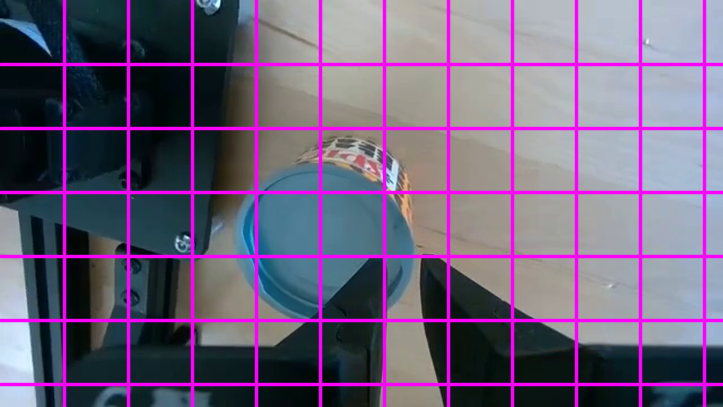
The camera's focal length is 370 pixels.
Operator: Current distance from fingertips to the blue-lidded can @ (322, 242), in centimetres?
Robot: 3.4 cm
